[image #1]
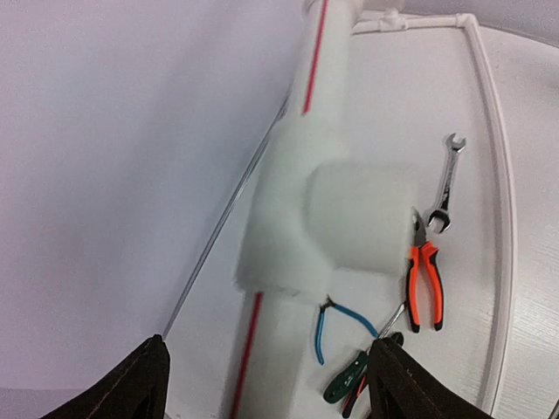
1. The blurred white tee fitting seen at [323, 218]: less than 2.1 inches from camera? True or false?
false
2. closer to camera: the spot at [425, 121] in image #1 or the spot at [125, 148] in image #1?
the spot at [125, 148] in image #1
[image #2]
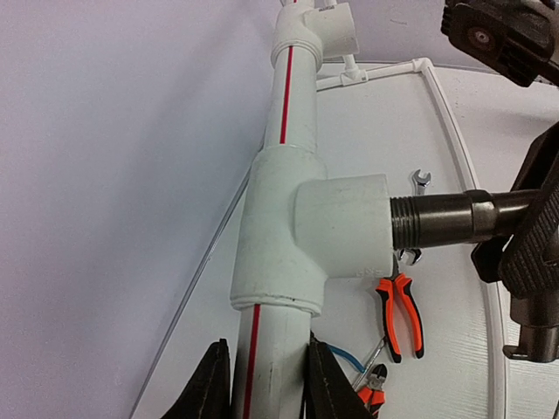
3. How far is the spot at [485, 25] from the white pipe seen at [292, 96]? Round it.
Close to 4 inches.
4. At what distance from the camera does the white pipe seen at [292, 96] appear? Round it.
It's about 6 inches away.
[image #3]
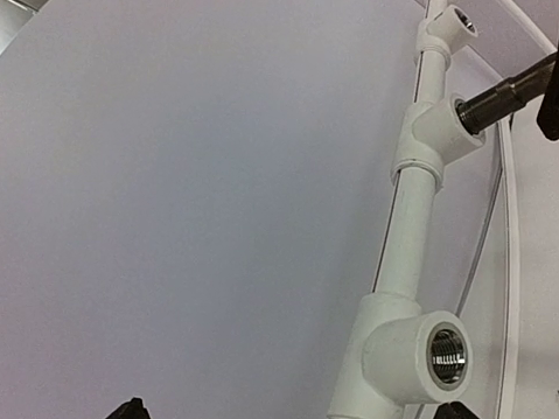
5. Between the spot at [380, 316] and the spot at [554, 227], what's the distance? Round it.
I get 22 inches.
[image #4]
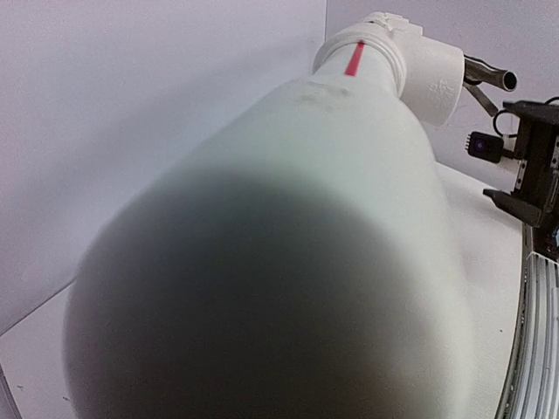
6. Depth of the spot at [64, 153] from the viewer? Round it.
The camera is 16 inches from the spot at [64, 153].
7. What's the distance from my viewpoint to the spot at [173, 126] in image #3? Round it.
Approximately 23 inches.
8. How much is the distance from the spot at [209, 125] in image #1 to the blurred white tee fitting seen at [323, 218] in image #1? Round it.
It comes to 19 inches.
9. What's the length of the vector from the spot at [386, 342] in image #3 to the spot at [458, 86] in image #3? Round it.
It comes to 32 inches.
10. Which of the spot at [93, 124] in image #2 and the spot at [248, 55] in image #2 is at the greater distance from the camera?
That's the spot at [248, 55] in image #2.
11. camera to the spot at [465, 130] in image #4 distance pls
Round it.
The spot at [465, 130] in image #4 sits about 29 inches away.
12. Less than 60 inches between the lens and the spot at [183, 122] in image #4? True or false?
true
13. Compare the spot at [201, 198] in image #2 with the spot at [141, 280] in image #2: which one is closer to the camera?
The spot at [141, 280] in image #2, I think.
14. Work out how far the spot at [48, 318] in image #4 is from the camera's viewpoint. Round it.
Looks like 16 inches.
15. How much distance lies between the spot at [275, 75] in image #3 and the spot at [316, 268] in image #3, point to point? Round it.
Around 13 inches, point to point.
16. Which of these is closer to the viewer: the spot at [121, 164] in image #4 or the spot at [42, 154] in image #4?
The spot at [42, 154] in image #4 is in front.
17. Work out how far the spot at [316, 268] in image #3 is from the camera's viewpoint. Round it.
Roughly 24 inches from the viewpoint.
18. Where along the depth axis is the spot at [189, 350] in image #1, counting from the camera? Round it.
It's roughly 22 inches from the lens.
